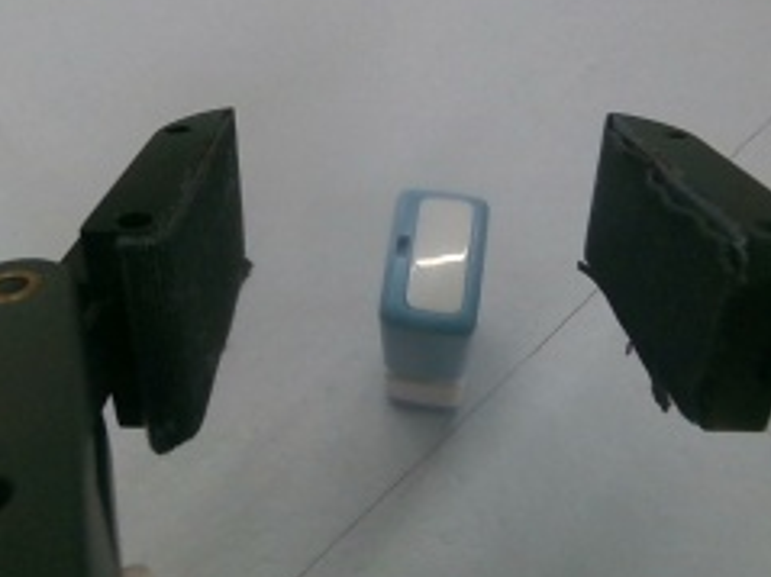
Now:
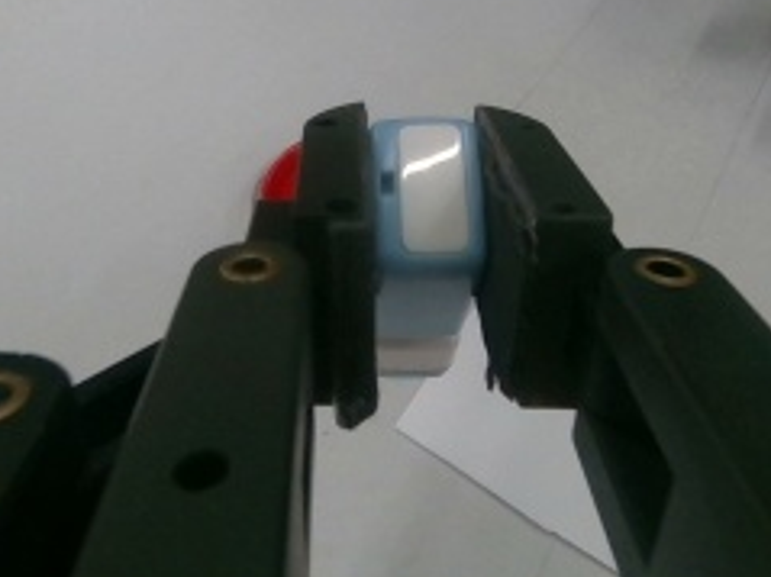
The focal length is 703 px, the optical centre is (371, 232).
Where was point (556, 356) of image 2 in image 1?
on the gripper
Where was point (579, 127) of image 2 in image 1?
out of view
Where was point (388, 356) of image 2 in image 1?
moved
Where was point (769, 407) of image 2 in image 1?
on the gripper
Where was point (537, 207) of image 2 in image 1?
on the gripper
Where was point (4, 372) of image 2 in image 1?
on the gripper
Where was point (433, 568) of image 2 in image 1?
out of view
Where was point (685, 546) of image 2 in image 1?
on the gripper
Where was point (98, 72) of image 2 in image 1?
out of view
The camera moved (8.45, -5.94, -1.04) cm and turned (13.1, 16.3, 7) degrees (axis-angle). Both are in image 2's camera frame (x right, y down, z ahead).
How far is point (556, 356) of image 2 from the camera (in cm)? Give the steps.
In image 1: it moves with the camera, so can't triangulate
Depth ≈ 9.1 cm
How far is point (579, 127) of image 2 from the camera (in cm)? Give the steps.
In image 1: out of view, so can't triangulate
Depth ≈ 31.9 cm
